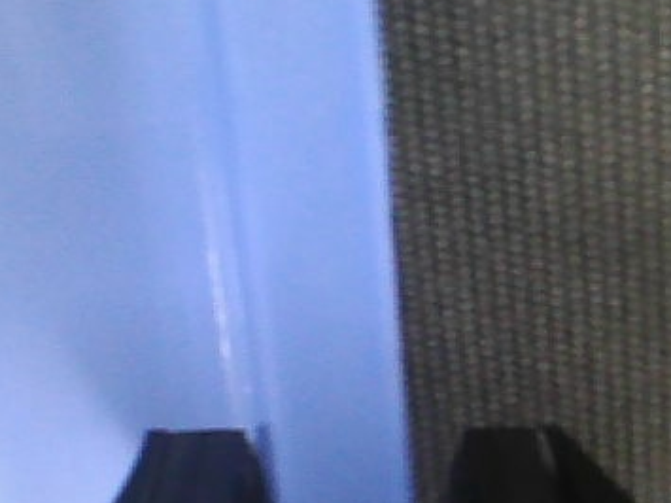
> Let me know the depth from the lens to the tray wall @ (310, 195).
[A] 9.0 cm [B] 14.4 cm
A
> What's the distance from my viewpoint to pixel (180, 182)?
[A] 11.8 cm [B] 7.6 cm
A
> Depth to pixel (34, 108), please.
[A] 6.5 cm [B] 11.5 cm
B
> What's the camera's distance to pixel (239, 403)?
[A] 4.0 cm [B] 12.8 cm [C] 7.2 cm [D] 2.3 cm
B
